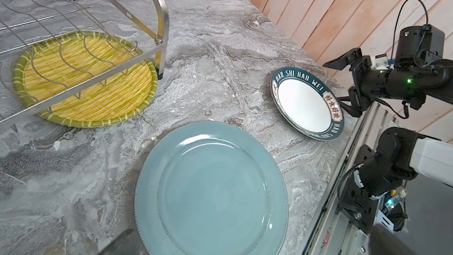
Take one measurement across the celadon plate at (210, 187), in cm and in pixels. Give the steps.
Real size: about 21.7 cm
Edge pixels: (134, 207), (287, 207)
Size in pixels = 287 - 134 = 153 px
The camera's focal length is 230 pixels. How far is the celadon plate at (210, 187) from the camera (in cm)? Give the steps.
Distance = focal length * real size / size in pixels = 230 * 21.7 / 153 = 32.6 cm
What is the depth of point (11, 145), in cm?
28.1
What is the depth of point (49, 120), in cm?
29.3
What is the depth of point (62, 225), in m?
0.259
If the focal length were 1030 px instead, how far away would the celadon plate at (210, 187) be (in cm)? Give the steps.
Distance = focal length * real size / size in pixels = 1030 * 21.7 / 153 = 146.1 cm
